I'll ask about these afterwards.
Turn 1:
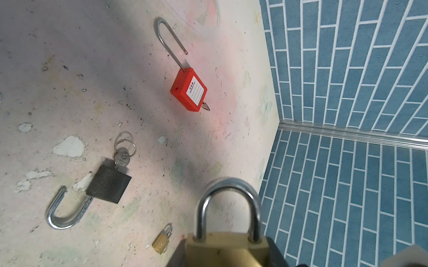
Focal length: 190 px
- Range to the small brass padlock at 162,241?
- roughly 27.1 cm
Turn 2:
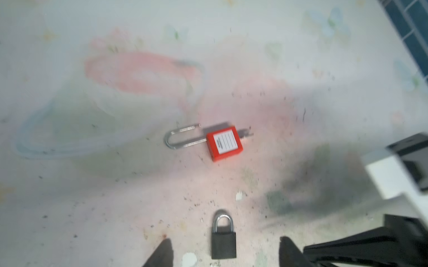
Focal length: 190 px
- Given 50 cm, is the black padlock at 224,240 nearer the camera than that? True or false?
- true
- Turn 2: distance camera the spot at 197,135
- roughly 29.4 cm
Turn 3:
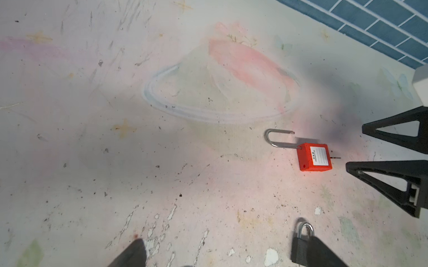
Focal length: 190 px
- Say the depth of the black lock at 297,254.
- roughly 23.1 cm
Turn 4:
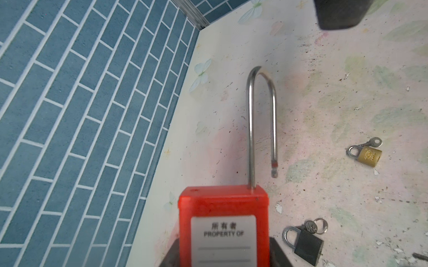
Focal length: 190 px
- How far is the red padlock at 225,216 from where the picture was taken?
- roughly 7.8 cm
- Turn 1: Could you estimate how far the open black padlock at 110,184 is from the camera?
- roughly 19.0 cm
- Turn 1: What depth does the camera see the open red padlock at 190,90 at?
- roughly 25.7 cm
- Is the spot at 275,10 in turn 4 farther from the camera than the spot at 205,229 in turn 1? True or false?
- true
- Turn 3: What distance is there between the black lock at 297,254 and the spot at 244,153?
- roughly 13.8 cm
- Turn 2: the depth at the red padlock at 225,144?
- roughly 27.4 cm
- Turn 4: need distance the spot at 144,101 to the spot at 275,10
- roughly 44.1 cm
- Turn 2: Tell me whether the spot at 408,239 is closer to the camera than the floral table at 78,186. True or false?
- true
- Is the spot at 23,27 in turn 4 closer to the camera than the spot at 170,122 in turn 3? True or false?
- false
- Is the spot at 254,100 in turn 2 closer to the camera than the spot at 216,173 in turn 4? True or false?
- true
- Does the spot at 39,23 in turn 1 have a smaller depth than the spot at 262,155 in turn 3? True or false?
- true
